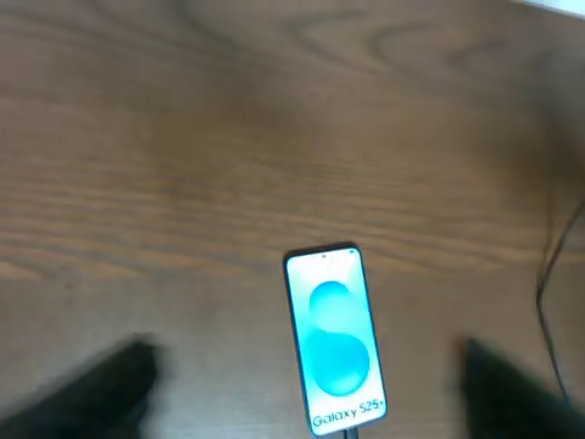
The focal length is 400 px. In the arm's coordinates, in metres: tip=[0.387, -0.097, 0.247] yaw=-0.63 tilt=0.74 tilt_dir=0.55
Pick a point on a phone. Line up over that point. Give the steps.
Phone: at (340, 371)
Going straight down, the gripper lands at: (210, 320)
Offset right in the image ≈ 0.113 m
Offset up in the image ≈ -0.044 m
Image right, in the arm's axes = (cos(yaw), sin(yaw)) = (cos(-0.63), sin(-0.63)) = (0.808, -0.589)
Image up, in the arm's axes = (-sin(yaw), cos(yaw)) = (0.589, 0.808)
Move = offset right × image right + offset up × image up = 0.113 × (0.808, -0.589) + (-0.044) × (0.589, 0.808) = (0.065, -0.102) m
New position = tip + move = (0.387, -0.097) + (0.065, -0.102) = (0.452, -0.199) m
Distance to move = √(0.065² + (-0.102)²) = 0.121 m
Already lined up (within 0.02 m)? 0.121 ≥ 0.02, so no
